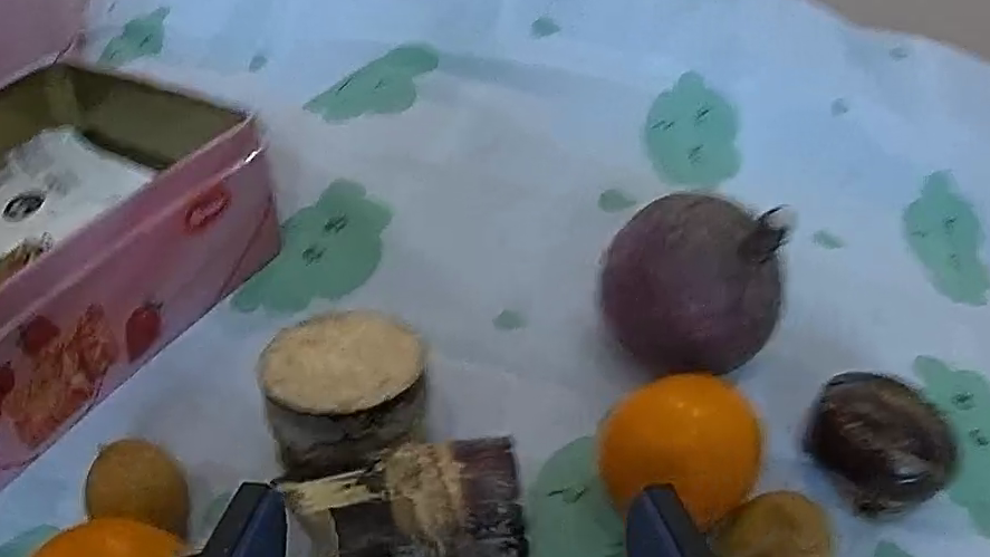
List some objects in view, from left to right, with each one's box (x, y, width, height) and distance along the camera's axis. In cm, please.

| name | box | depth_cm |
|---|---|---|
| small brown longan | [84, 439, 107, 99] | 13.3 |
| orange tangerine | [597, 374, 168, 157] | 13.5 |
| dark brown chestnut | [805, 372, 153, 144] | 13.5 |

